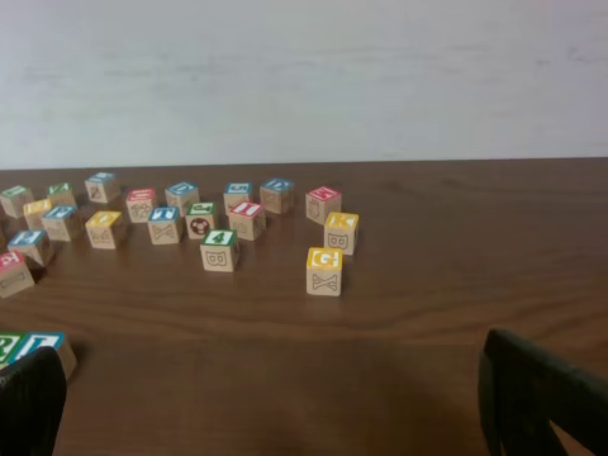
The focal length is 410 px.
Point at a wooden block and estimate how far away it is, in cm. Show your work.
Location: (323, 265)
Edge pixels: (323, 294), (325, 248)
Size in the image = √((325 − 323)² + (294 − 248)²) = 46 px
Physical size ≈ 4.0 cm
Depth = focal length × physical size / size in the image = 410 × 4.0 / 46 = 35.7 cm
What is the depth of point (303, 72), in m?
0.559
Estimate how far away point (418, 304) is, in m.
0.344
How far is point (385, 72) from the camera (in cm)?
55.1
